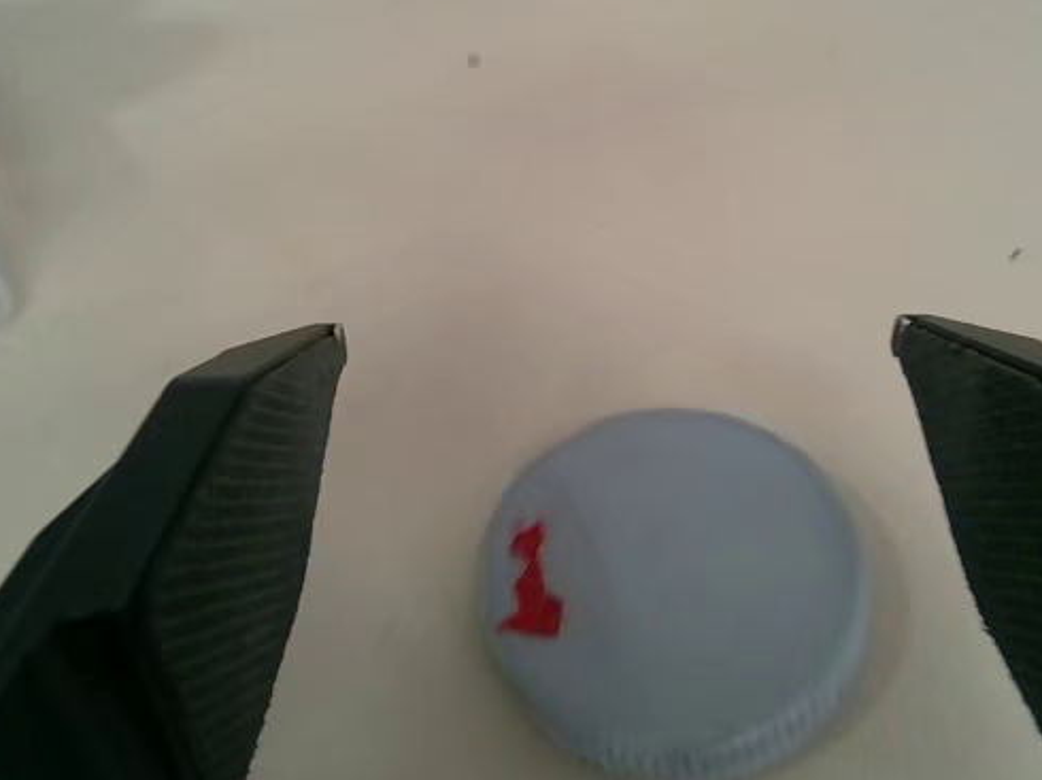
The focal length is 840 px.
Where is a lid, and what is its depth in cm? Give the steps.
Pixel: (679, 589)
Opposite edges: (572, 436), (788, 760)
Span in pixels = √((788 - 572)² + (760 - 436)²) = 389 px
True span ≈ 5.3 cm
Depth = focal length · true span / span in pixels = 840 · 5.3 / 389 = 11.4 cm
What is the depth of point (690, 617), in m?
0.110
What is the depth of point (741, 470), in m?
0.126
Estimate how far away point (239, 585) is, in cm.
7.0
